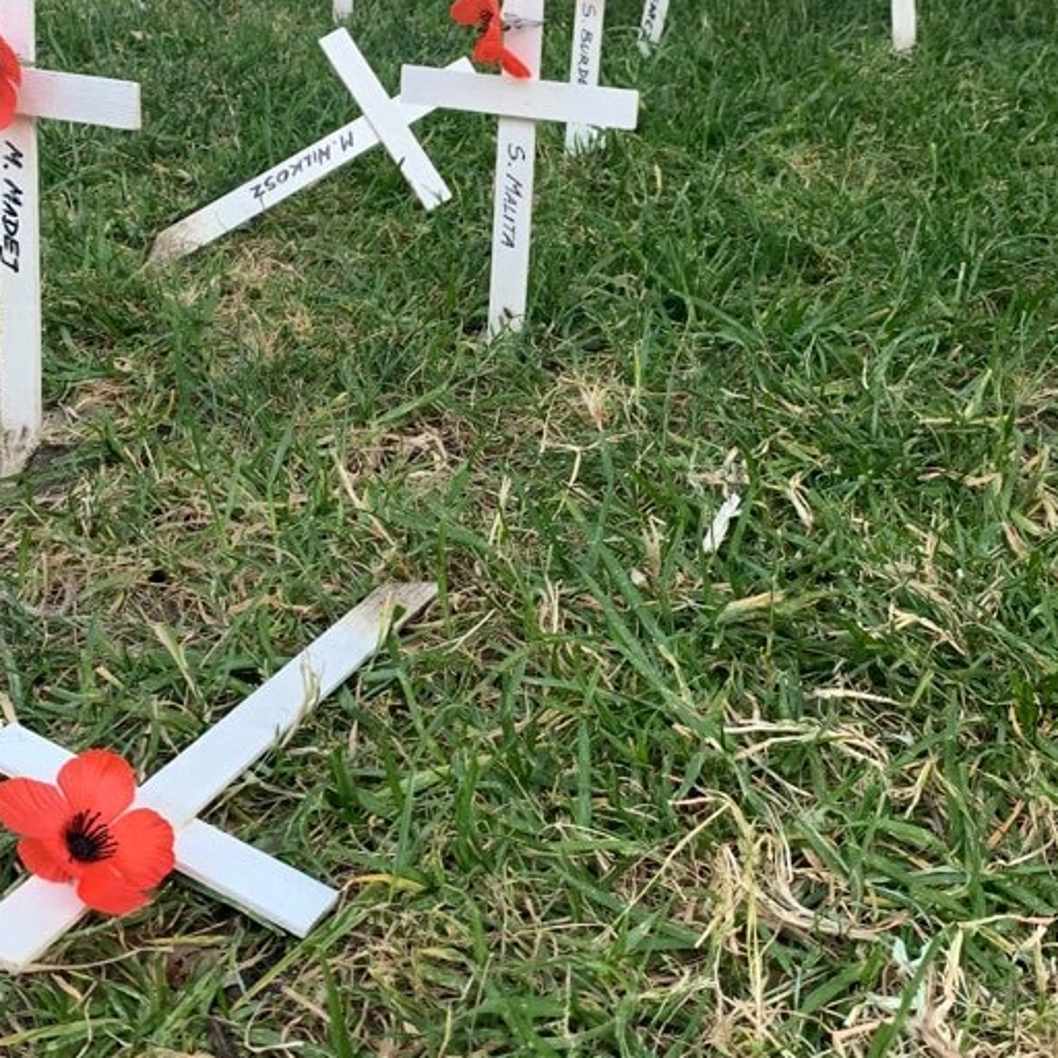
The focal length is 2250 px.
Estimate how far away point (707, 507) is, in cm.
135.1
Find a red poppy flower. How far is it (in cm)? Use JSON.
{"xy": [89, 831], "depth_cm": 105.8}
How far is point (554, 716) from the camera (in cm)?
119.8
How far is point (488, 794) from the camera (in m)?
1.152
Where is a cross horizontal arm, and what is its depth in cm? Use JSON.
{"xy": [193, 860], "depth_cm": 109.8}
